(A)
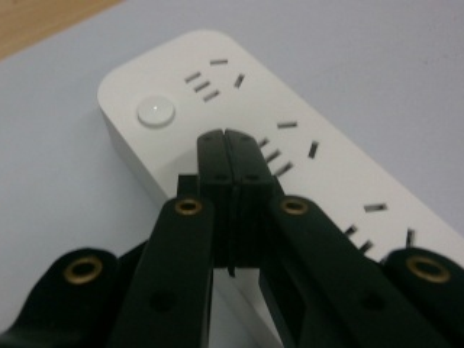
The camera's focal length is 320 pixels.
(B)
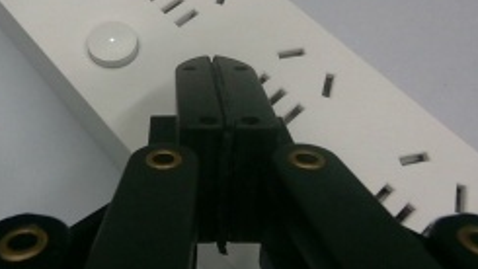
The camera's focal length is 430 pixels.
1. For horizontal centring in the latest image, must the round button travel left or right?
Right.
